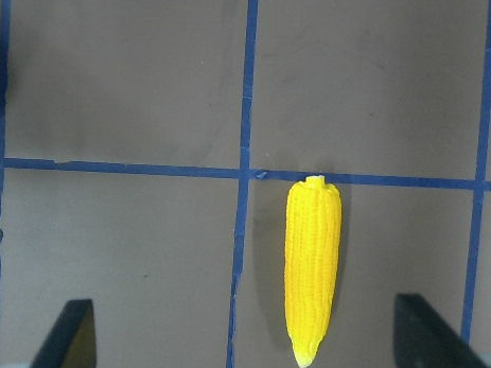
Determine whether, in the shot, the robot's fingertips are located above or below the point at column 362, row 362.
above
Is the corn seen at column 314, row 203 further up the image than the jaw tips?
yes
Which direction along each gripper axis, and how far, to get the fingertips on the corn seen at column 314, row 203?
0.085 m right, 0.038 m down, 0.286 m forward
